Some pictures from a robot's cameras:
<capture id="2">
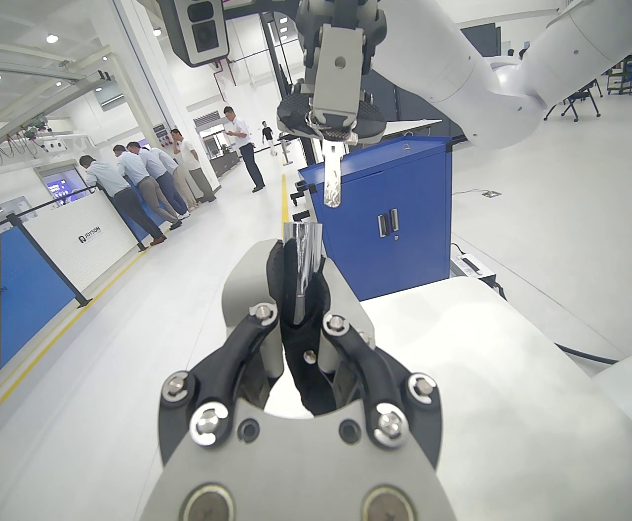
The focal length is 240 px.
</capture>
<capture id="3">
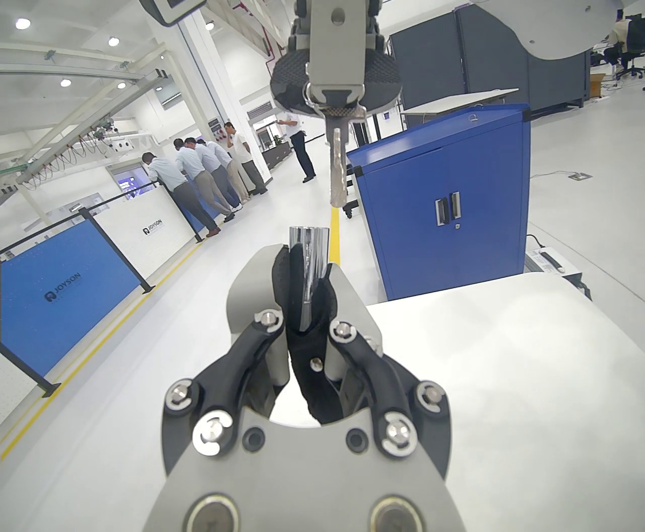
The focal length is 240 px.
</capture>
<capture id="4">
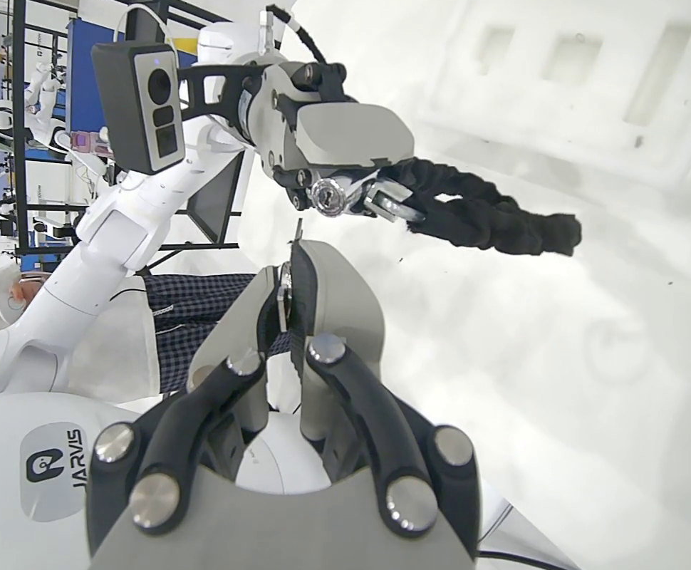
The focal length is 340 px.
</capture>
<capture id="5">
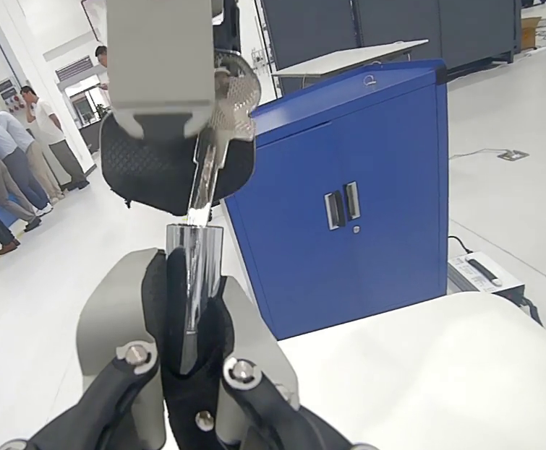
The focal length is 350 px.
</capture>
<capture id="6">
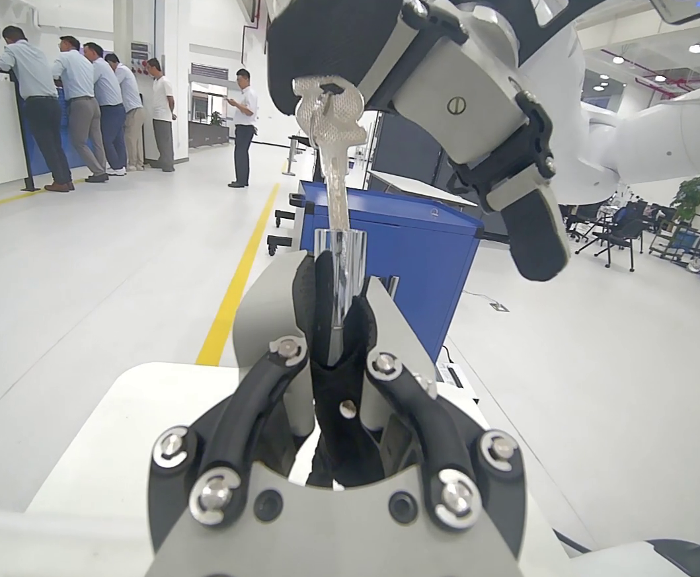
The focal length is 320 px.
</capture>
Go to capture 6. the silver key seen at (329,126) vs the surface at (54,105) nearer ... The silver key seen at (329,126).
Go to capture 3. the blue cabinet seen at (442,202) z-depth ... 93 cm.
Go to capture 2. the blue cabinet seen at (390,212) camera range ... 107 cm.
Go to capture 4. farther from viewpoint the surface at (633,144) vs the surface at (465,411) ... The surface at (465,411).
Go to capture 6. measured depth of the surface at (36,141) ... 283 cm.
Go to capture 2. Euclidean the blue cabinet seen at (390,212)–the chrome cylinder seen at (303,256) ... 107 cm.
